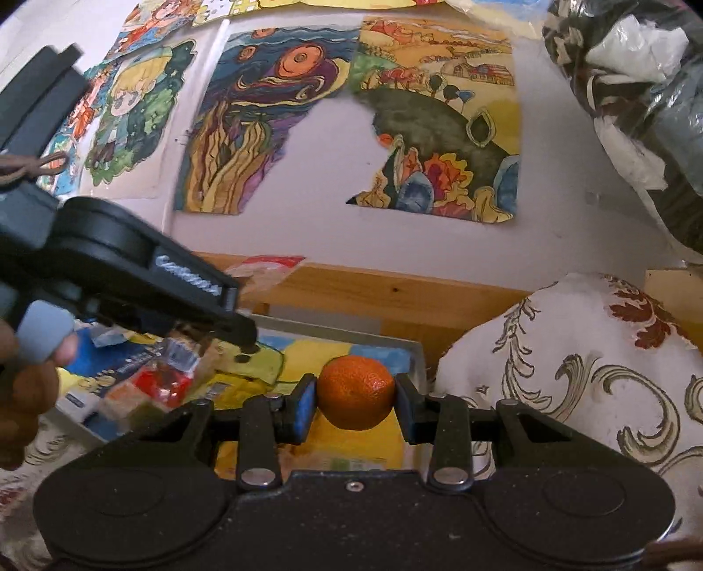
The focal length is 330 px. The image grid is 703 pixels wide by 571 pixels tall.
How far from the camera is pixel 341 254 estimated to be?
0.442 metres

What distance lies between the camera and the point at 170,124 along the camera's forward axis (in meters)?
0.455

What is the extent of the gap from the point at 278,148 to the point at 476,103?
303 millimetres

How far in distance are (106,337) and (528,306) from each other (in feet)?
1.432

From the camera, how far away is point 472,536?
0.129 ft

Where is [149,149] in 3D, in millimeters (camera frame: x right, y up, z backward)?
(-374, 280, -463)

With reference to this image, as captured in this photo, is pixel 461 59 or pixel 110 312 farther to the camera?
pixel 461 59

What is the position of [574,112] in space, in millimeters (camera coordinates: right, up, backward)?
(357, 312, -380)

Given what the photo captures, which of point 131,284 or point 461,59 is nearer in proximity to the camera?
point 131,284

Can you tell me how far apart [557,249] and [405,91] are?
320mm

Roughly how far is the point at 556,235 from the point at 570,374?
0.997 feet

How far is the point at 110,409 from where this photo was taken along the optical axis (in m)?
0.181

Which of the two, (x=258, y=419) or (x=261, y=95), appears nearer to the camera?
(x=258, y=419)

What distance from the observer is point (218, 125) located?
0.446 meters

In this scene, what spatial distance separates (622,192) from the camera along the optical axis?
0.381 metres

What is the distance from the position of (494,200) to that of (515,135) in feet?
0.376

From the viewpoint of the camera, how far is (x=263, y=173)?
446mm

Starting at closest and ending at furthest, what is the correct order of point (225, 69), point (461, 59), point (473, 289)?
1. point (473, 289)
2. point (461, 59)
3. point (225, 69)

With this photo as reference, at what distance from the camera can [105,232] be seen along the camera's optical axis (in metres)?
0.076

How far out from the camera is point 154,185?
46.6 cm

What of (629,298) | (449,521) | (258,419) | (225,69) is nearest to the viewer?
(449,521)

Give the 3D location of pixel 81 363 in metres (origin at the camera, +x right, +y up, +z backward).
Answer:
(-0.280, -0.061, -0.244)

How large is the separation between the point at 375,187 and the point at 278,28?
0.375 metres
